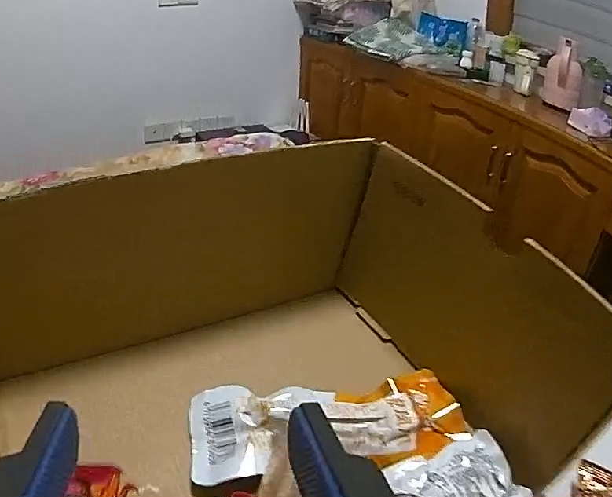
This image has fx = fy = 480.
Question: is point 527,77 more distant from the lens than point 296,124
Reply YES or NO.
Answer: NO

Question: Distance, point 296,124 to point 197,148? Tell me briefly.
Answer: Close to 1.06 m.

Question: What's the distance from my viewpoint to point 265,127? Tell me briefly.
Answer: 2.28 m, roughly.

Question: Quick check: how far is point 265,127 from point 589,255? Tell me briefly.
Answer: Best guess: 1.59 m.

